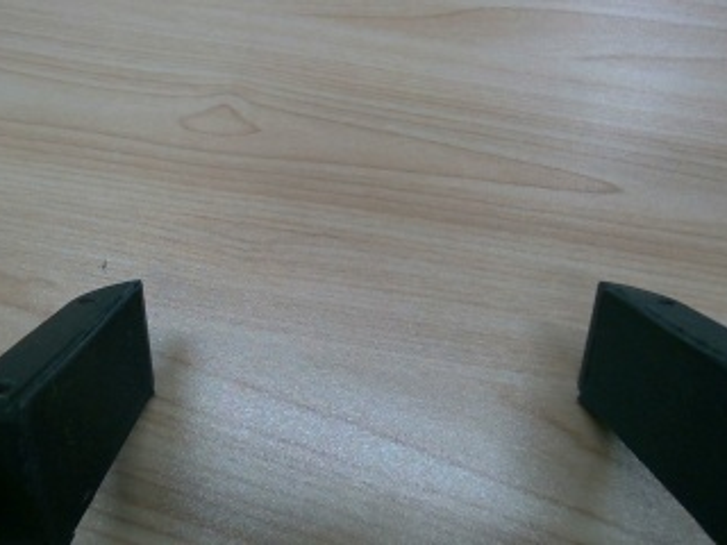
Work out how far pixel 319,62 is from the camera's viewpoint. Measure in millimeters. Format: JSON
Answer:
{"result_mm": 145}
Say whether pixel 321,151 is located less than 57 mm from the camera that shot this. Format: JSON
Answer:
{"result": false}
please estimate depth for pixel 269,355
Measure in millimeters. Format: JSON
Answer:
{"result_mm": 104}
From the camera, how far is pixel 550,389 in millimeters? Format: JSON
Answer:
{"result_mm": 106}
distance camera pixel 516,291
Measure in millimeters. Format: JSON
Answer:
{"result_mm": 115}
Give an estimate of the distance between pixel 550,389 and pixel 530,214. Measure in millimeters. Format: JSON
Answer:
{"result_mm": 43}
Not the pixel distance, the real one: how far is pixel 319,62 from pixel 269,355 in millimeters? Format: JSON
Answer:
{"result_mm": 90}
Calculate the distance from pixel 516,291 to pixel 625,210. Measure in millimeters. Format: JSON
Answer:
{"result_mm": 39}
